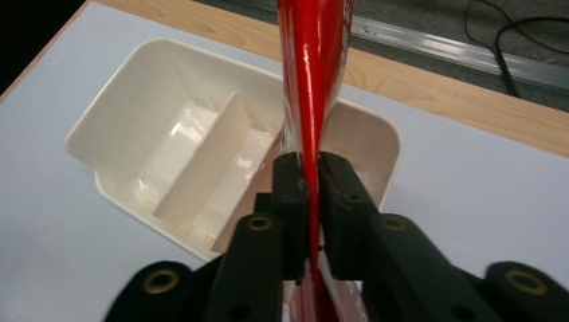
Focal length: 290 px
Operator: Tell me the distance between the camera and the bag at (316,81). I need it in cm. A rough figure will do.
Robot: Roughly 10 centimetres.
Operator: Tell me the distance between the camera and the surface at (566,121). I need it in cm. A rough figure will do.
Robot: Roughly 29 centimetres.
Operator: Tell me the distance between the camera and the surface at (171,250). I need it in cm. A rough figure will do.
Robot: Roughly 28 centimetres.
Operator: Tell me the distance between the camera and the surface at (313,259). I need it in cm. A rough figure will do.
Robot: Roughly 9 centimetres.
